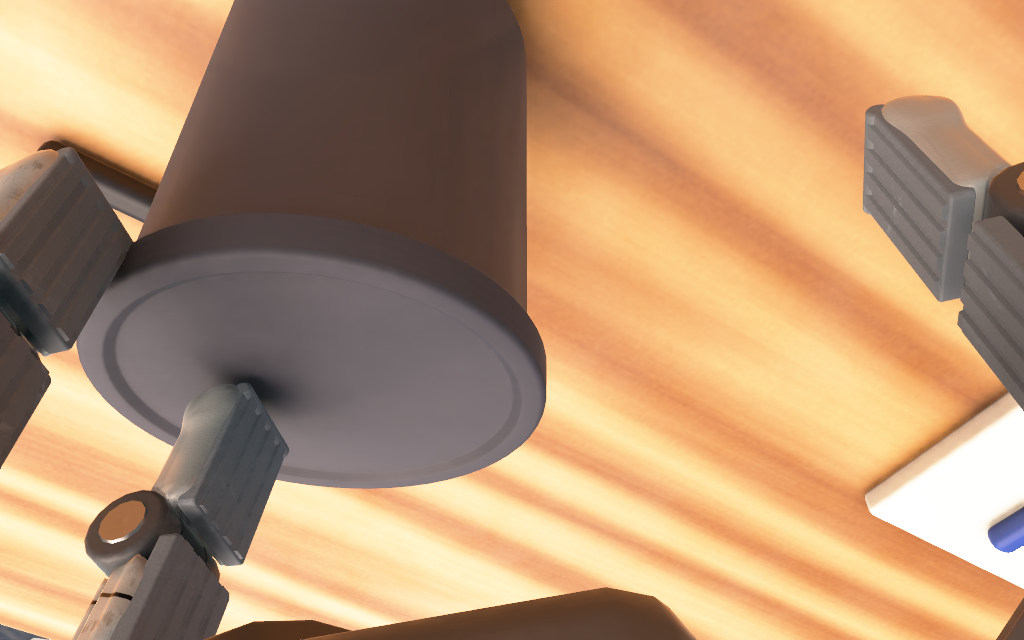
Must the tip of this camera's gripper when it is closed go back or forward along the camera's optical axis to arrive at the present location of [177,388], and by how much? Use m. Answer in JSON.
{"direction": "forward", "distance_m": 0.022}

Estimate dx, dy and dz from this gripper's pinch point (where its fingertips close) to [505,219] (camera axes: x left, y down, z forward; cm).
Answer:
(0.0, -0.6, 2.3)

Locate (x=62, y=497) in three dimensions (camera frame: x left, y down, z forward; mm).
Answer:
(207, 82, 385)

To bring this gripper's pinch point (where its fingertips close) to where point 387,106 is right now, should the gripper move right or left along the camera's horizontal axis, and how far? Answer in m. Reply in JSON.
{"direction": "left", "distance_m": 0.024}

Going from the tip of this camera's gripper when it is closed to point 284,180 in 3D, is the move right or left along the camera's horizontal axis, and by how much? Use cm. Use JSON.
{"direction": "left", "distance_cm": 4.0}

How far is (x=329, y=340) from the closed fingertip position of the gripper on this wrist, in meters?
0.039

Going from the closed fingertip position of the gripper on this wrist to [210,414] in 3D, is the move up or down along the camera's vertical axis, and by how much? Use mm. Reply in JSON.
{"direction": "down", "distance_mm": 33}

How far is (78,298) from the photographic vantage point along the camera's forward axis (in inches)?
5.13

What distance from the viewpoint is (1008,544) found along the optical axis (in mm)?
343

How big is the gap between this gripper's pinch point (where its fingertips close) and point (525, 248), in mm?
36

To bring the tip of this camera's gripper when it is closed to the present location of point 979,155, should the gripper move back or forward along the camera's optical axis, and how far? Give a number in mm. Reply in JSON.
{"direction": "back", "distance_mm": 32}

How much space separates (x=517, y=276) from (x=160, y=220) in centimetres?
7.0

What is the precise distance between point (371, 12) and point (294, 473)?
4.33 inches

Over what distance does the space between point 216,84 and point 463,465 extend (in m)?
0.101

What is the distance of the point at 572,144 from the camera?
26.3cm

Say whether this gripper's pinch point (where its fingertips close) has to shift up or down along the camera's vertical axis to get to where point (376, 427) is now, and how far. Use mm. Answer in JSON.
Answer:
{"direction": "down", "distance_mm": 39}

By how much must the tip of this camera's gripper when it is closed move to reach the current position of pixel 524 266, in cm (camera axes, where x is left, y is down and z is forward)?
(-0.4, 0.3, 3.1)

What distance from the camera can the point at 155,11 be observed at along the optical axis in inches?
9.50

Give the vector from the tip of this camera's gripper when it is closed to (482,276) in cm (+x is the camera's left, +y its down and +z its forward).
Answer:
(0.4, 0.7, -0.2)

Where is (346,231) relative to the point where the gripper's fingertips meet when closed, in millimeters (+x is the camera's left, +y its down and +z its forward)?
(27, 0, -14)
